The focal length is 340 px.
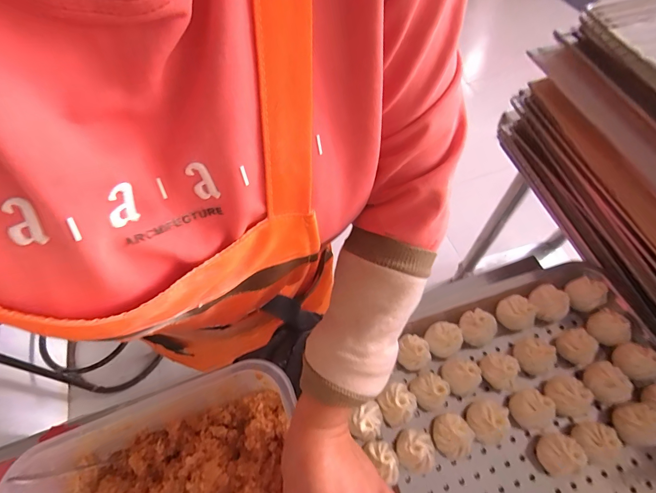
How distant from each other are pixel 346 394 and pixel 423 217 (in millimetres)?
149

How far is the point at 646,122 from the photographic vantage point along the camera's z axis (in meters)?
0.353

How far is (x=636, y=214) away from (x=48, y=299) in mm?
553

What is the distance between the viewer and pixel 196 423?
379 millimetres

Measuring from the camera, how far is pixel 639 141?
36.2cm

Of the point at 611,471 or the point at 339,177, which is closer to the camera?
the point at 339,177

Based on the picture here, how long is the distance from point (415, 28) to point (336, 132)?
0.064 metres

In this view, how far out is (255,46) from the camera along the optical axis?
0.496 ft

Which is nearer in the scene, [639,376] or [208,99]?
[208,99]

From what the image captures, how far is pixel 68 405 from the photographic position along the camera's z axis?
1157 millimetres

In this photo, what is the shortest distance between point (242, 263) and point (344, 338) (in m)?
0.106

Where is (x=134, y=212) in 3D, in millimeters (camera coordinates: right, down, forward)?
(-95, -17, 166)

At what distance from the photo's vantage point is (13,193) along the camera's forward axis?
0.449 feet

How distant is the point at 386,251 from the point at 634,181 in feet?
1.099

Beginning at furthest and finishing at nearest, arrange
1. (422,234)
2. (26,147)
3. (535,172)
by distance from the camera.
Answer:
(535,172) > (422,234) > (26,147)

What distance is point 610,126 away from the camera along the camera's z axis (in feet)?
1.254

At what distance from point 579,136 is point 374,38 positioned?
1.334 ft

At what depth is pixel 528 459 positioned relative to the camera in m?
0.354

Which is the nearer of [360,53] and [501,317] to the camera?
[360,53]

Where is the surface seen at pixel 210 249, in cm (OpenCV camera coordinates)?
(-6.7, 0.2, 19.4)

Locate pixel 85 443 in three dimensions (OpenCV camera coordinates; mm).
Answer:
(-237, 193, 333)

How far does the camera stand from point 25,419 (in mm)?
999

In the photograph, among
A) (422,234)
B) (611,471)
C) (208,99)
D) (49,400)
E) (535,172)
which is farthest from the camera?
(49,400)
